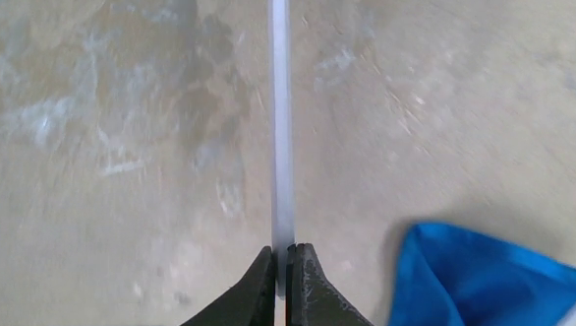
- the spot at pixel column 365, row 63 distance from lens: 204 mm.
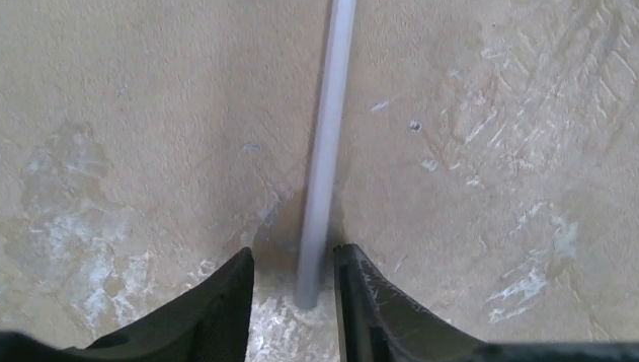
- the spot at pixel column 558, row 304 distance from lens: 155 mm.
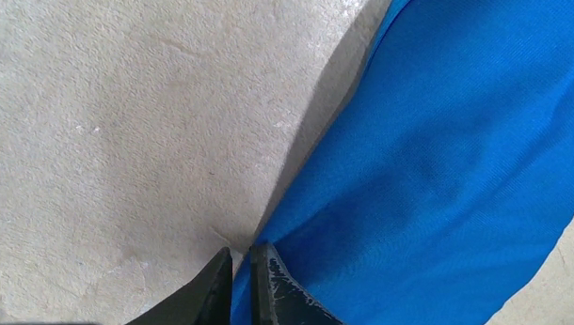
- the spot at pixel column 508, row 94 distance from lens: 139 mm.
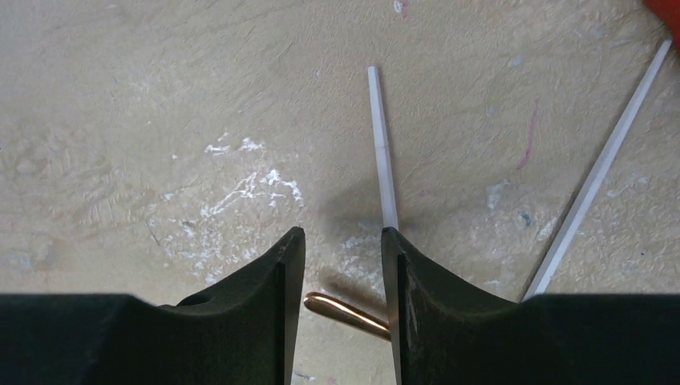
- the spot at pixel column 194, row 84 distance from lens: 155 mm.
